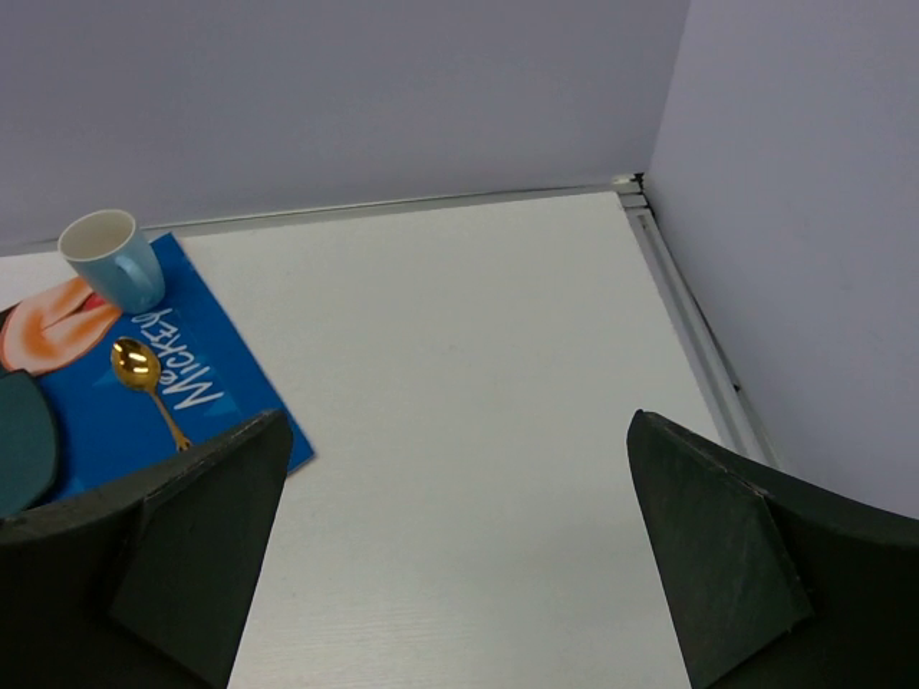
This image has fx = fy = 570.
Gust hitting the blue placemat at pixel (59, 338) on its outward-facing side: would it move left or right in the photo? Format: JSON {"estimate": "right"}
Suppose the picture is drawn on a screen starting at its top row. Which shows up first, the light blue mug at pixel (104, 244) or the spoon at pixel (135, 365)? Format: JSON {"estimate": "the light blue mug"}
